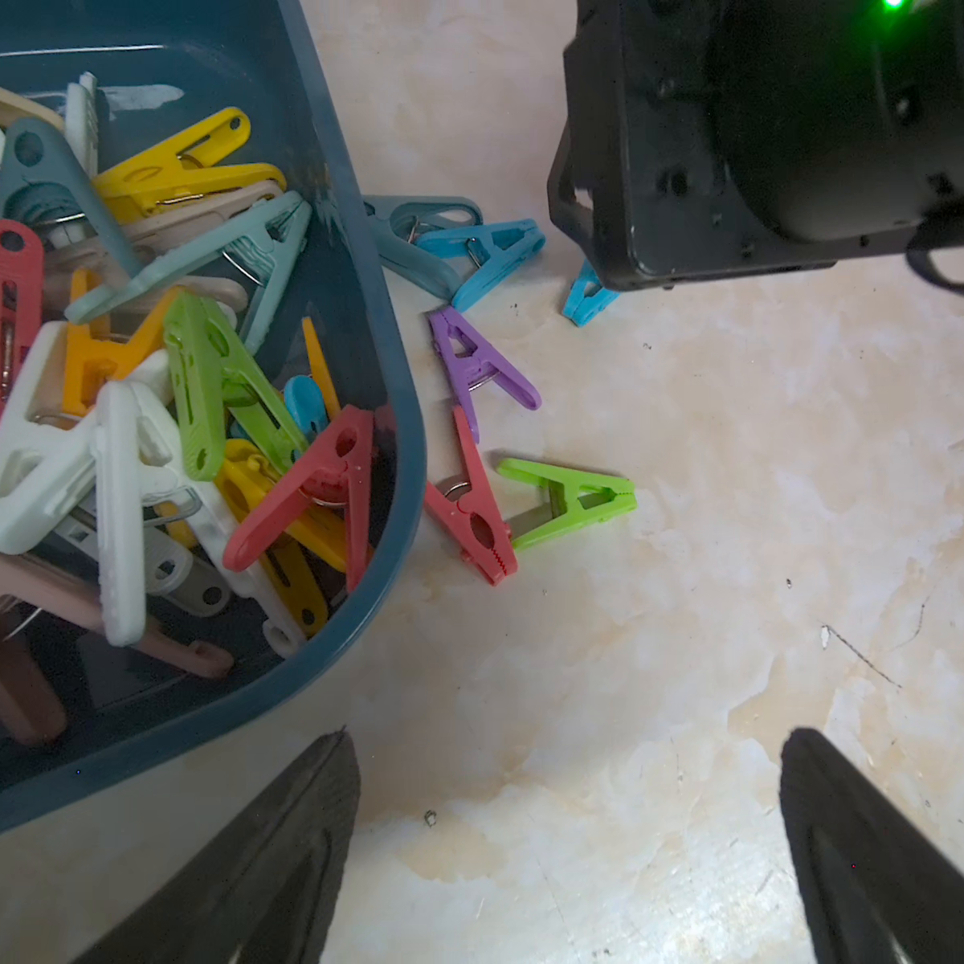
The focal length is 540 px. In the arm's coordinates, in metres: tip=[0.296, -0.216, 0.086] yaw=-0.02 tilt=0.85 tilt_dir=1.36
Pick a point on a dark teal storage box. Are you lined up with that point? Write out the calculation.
Dark teal storage box: at (404, 416)
Spot straight below the gripper: (507, 736)
Error right in the image ≈ -0.032 m
Error up in the image ≈ 0.064 m
Image right, in the arm's axes = (cos(yaw), sin(yaw)) = (cos(-0.02), sin(-0.02)) = (1.000, -0.020)
Image up, in the arm's axes = (-sin(yaw), cos(yaw)) = (0.020, 1.000)
Move = error right × image right + error up × image up = -0.032 × (1.000, -0.020) + 0.064 × (0.020, 1.000) = (-0.031, 0.065) m
New position = tip + move = (0.296, -0.216) + (-0.031, 0.065) = (0.265, -0.151) m
Length of the move = √((-0.031)² + 0.065²) = 0.072 m
Lined up (within 0.02 m)? 0.072 ≥ 0.02, so no
